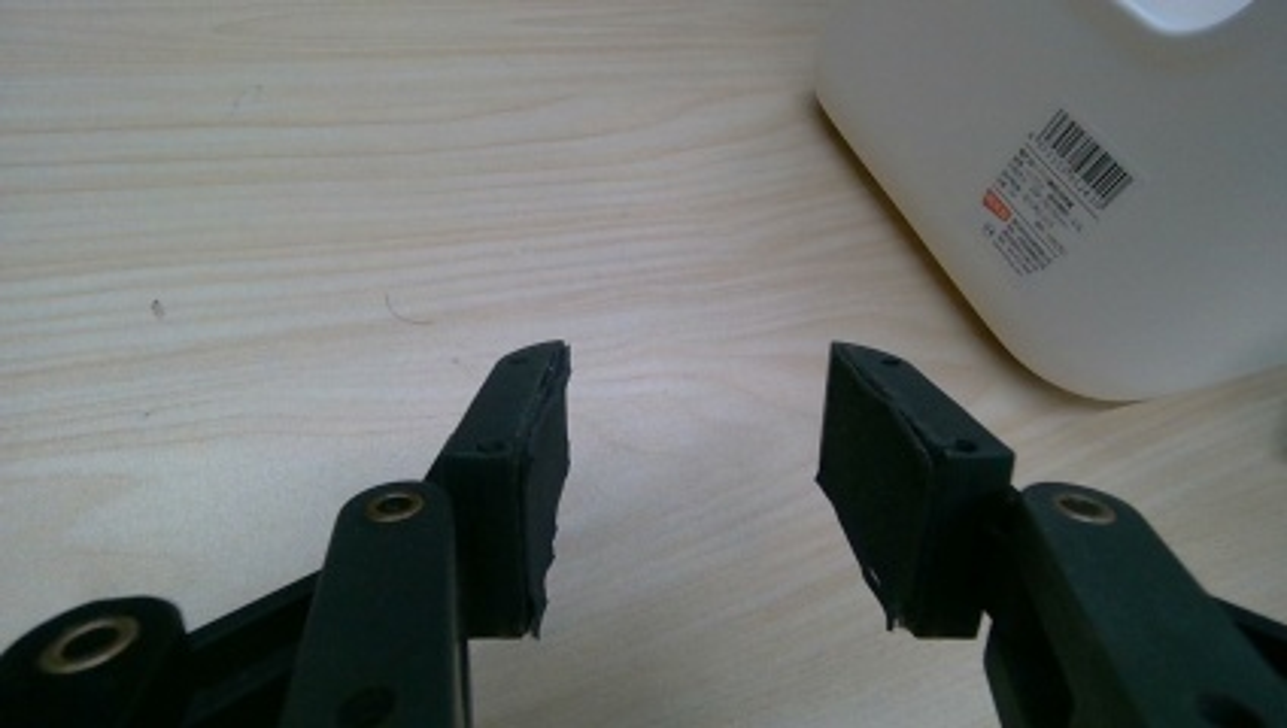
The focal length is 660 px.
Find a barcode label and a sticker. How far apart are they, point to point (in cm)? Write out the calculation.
Barcode label: at (1066, 141), depth ≈ 14.9 cm
Sticker: at (1060, 183), depth ≈ 15.3 cm
Difference across the image ≈ 0.9 cm
Depth difference = 15.3 − 14.9 = 0.4 cm
Straight-line distance = √(difference across the image² + depth difference²) = √(0.9² + 0.4²) = 1.0 cm
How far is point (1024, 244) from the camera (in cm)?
16.5
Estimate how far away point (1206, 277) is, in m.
0.14
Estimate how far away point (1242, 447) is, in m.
0.19
